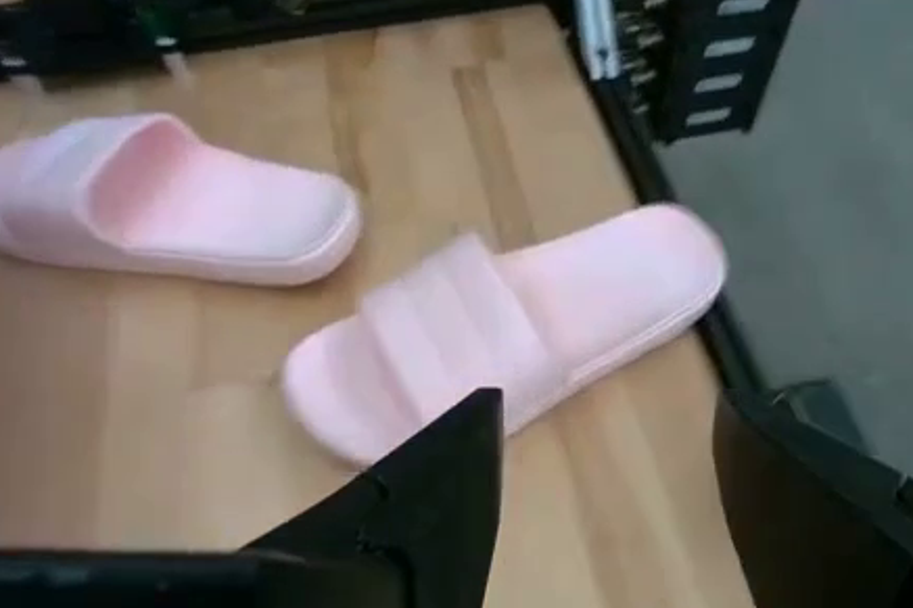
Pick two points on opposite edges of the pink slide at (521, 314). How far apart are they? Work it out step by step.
True size ~ 25.1 cm
Endpoints: (316, 438), (690, 213)
Apparent size = sqrt((690 - 316)**2 + (438 - 213)**2) = 436 px
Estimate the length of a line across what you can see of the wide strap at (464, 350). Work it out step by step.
True size ~ 9.6 cm
Endpoints: (415, 270), (512, 428)
Apparent size = sqrt((512 - 415)**2 + (428 - 270)**2) = 185 px
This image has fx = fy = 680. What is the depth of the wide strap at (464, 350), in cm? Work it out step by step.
Distance = focal length * true size / apparent size = 680 * 9.6 / 185 = 35.3 cm
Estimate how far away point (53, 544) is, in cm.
32.8
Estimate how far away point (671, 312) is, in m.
0.375
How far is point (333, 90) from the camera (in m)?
0.527
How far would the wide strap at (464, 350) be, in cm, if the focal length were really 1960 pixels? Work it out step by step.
Distance = focal length * true size / apparent size = 1960 * 9.6 / 185 = 101.7 cm
